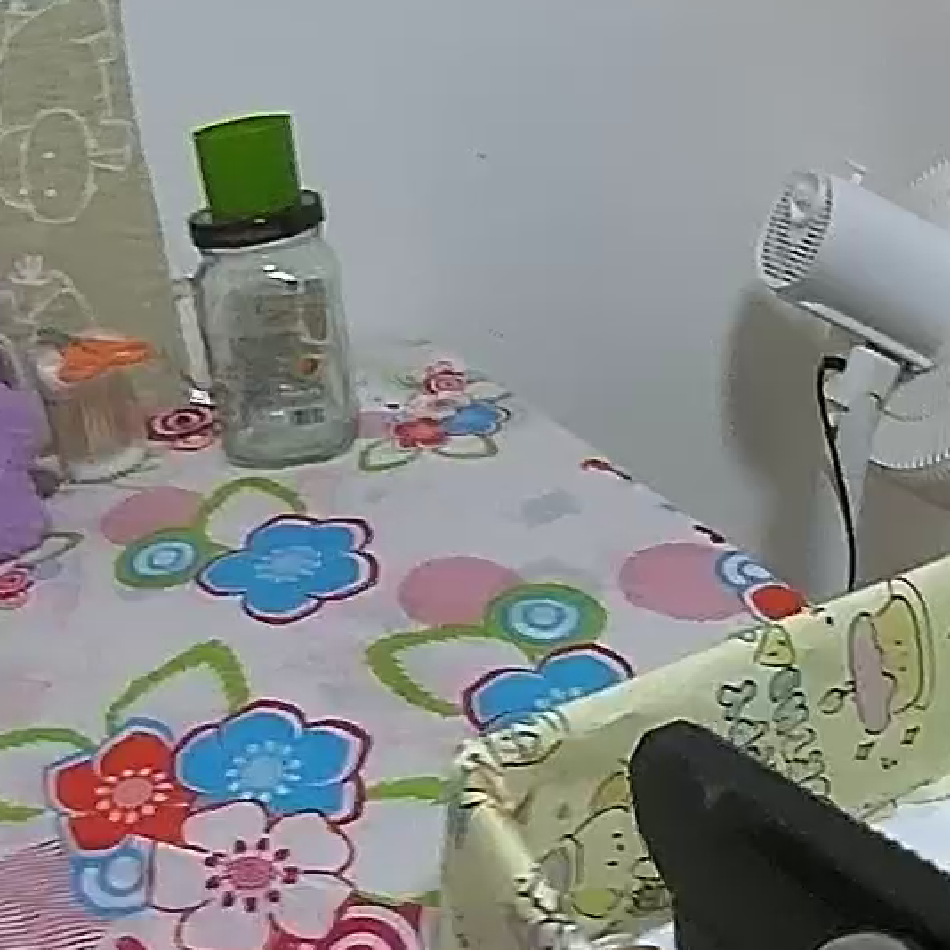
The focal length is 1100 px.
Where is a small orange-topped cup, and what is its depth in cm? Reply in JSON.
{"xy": [91, 397], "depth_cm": 58.8}
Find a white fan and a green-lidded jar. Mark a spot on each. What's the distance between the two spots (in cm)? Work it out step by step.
White fan: pixel (943, 324), depth ≈ 68.8 cm
Green-lidded jar: pixel (269, 324), depth ≈ 55.4 cm
Offset in the image plane ≈ 46.1 cm
Depth offset = 68.8 − 55.4 = 13.4 cm
Total distance = √(offset in the image plane² + depth offset²) = √(46.1² + 13.4²) = 48.0 cm
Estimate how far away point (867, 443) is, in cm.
76.3
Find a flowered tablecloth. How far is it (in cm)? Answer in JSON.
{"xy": [196, 666], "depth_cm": 45.4}
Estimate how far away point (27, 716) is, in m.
0.44
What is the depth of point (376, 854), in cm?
35.4
